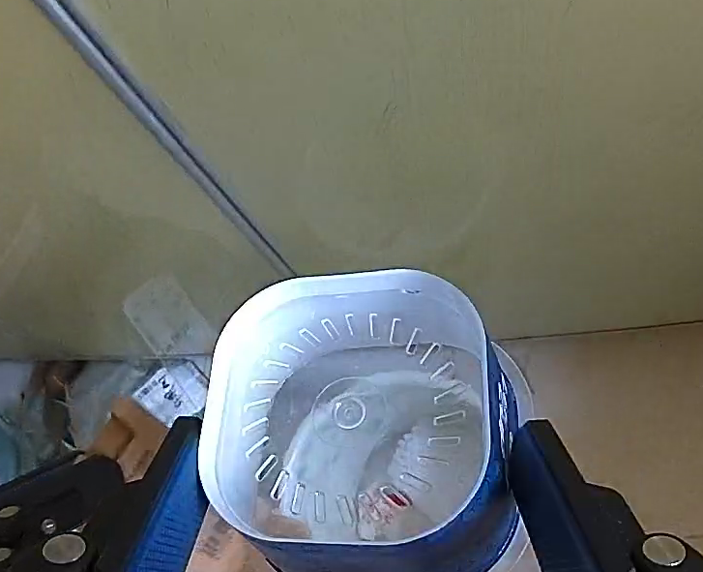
Checking: how far is the point at (521, 204) from my camera right now in inches?
Answer: The scene depth at the point at (521, 204) is 10.3 inches.
Which is closer to the camera if you compare the point at (611, 151) and the point at (66, 51)?
Answer: For the point at (611, 151) versus the point at (66, 51), closer to the camera is the point at (66, 51).
Estimate the distance that separates the point at (521, 204) and the point at (66, 51). Measure in inches.
Answer: From the point at (521, 204) to the point at (66, 51) it is 7.9 inches.
